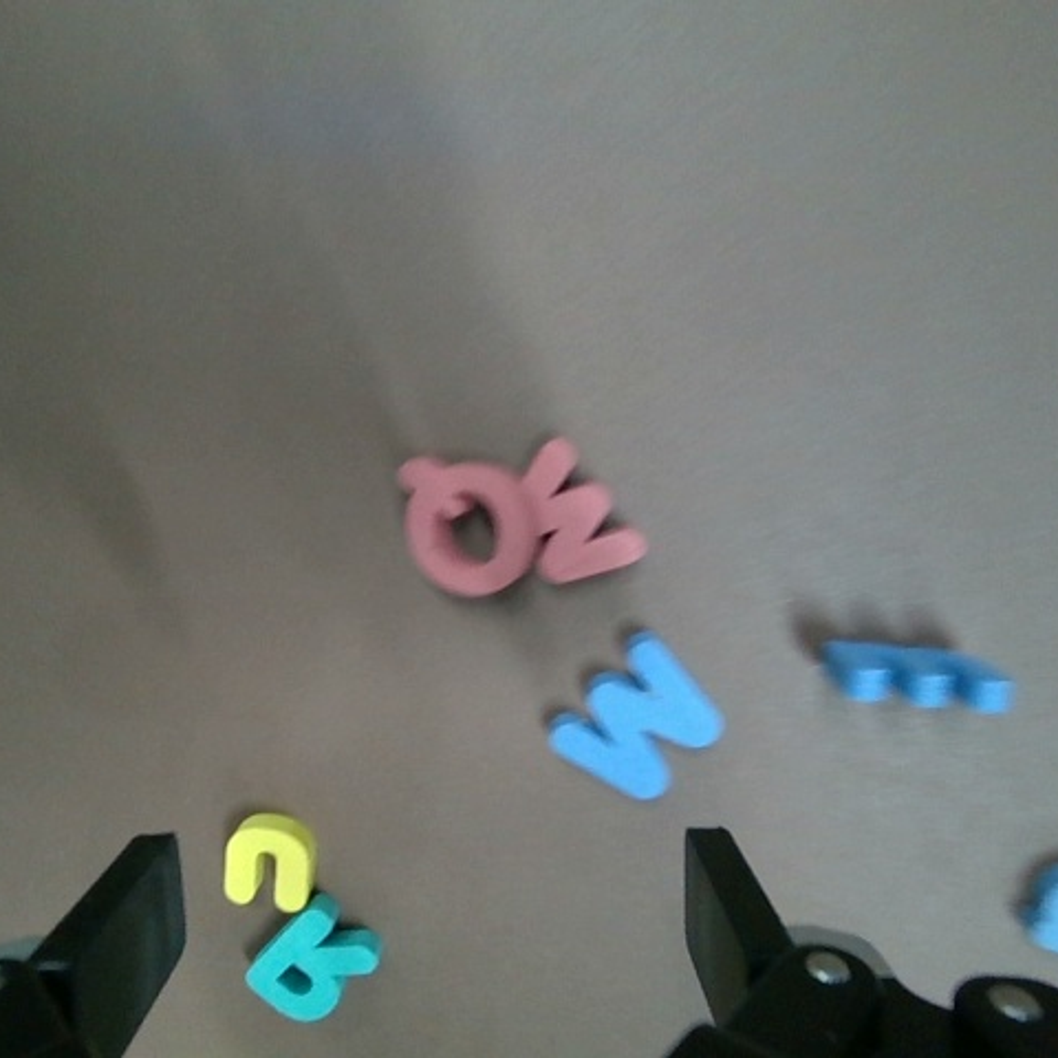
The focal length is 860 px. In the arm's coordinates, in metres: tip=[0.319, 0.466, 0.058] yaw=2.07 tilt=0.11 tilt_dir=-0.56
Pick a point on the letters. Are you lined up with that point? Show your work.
Letters: at (631, 717)
Going straight down, the gripper lands at: (472, 717)
Offset right in the image ≈ 0.041 m
Offset up in the image ≈ 0.004 m
Image right, in the arm's axes = (cos(yaw), sin(yaw)) = (cos(2.07), sin(2.07)) = (-0.479, 0.878)
Image up, in the arm's axes = (-sin(yaw), cos(yaw)) = (-0.878, -0.479)
Move = offset right * image right + offset up * image up = 0.041 * (-0.479, 0.878) + 0.004 * (-0.878, -0.479) = (-0.023, 0.034) m
New position = tip + move = (0.319, 0.466) + (-0.023, 0.034) = (0.296, 0.500) m
Length of the move = sqrt((-0.023)^2 + 0.034^2) = 0.041 m
Lined up (within 0.02 m)? 0.041 >= 0.02, so no
